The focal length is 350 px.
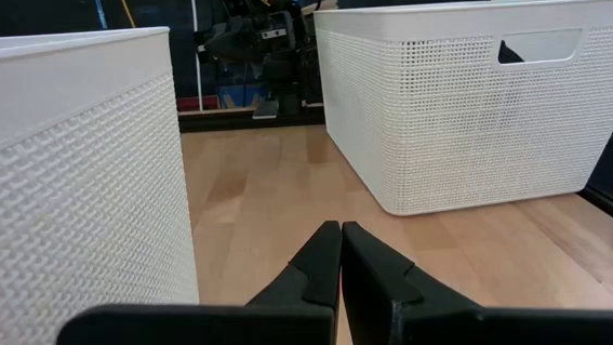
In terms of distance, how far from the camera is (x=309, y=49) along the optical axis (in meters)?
0.693

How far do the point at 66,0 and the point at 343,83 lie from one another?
8.720 feet

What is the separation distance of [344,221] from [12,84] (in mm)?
350

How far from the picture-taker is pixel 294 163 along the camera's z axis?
0.566 m

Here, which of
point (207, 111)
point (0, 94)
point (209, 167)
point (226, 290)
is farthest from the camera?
point (207, 111)

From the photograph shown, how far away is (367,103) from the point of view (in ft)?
1.318

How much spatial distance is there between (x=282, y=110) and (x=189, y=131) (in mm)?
208

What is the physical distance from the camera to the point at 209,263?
35.3cm

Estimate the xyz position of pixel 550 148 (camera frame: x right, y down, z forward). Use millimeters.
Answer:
(278, -27, 402)

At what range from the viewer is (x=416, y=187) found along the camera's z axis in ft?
1.298

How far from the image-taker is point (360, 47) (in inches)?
14.97

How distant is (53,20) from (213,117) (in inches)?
92.28

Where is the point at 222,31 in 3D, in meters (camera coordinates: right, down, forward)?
(-0.136, -0.226, 0.560)

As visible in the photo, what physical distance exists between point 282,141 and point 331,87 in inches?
5.93

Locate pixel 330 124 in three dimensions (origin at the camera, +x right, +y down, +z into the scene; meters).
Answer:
(0.043, -0.086, 0.640)

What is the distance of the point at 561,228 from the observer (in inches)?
15.07

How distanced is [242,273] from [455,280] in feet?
0.650

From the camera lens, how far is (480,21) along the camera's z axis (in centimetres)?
30.4

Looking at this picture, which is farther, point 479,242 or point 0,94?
point 479,242

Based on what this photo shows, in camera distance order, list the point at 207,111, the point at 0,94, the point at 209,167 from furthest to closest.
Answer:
the point at 207,111
the point at 209,167
the point at 0,94

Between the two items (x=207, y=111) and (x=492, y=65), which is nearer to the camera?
(x=492, y=65)

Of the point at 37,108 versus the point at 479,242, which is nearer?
the point at 37,108

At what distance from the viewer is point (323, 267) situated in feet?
0.238
